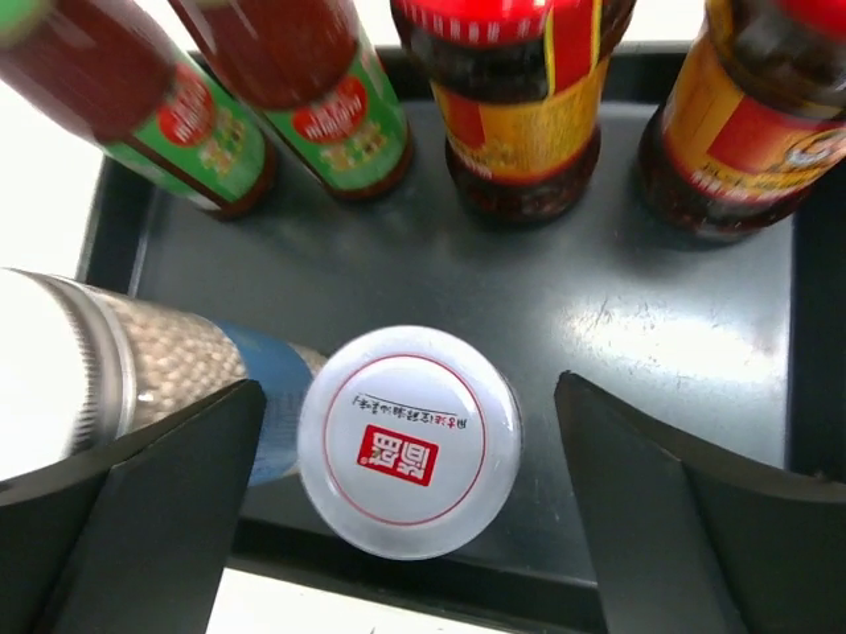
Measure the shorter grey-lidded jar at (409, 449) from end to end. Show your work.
Actual span ≈ 6.1 cm
Edges: (409, 326), (409, 559)
Span in pixels = 559 − 326 = 233 px
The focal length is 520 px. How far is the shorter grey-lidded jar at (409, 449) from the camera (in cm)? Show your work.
Distance from the camera = focal length × actual span ÷ span in pixels = 520 × 6.1 ÷ 233 = 13.6 cm
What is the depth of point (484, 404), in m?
0.134
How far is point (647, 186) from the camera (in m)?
0.212
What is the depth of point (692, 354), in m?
0.214
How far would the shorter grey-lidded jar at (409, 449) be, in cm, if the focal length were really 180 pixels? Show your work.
Distance from the camera = focal length × actual span ÷ span in pixels = 180 × 6.1 ÷ 233 = 4.7 cm
